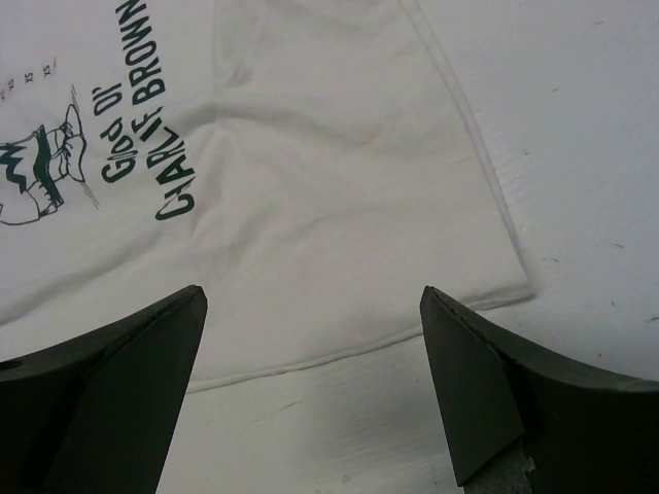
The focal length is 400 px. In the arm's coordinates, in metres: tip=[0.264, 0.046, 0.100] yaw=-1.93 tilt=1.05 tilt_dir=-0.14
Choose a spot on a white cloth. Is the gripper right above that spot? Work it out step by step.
White cloth: pixel (286, 159)
Spot straight below the gripper: (372, 299)
Gap right in the image ≈ -0.056 m
Gap up in the image ≈ 0.089 m
Image right, in the arm's axes = (cos(yaw), sin(yaw)) = (cos(-1.93), sin(-1.93)) = (-0.352, -0.936)
Image up, in the arm's axes = (-sin(yaw), cos(yaw)) = (0.936, -0.352)
Move = gap right · image right + gap up · image up = -0.056 · (-0.352, -0.936) + 0.089 · (0.936, -0.352) = (0.103, 0.021) m
Goal = tip + move = (0.264, 0.046) + (0.103, 0.021) = (0.367, 0.067) m
Length of the move = √(0.103² + 0.021²) = 0.105 m
Lined up (within 0.02 m)? 0.105 ≥ 0.02, so no
